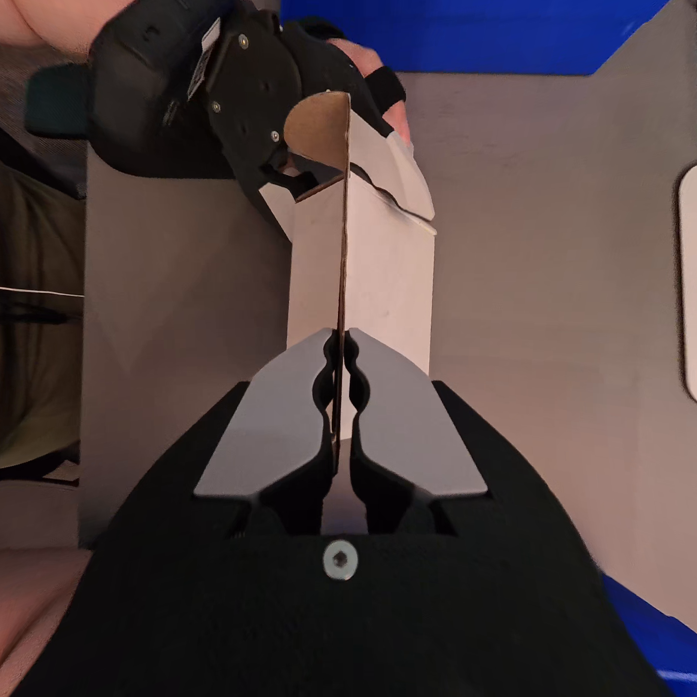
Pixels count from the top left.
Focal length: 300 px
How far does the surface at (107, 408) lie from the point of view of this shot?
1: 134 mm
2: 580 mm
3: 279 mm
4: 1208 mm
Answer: 3
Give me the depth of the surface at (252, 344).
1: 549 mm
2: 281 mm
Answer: 2
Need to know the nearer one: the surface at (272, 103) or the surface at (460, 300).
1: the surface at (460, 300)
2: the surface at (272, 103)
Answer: 2
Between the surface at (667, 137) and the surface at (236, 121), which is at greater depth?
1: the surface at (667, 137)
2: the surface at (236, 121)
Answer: 1
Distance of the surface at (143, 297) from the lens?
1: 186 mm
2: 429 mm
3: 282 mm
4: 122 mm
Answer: 3
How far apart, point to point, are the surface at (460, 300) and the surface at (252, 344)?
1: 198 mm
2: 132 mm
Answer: 1
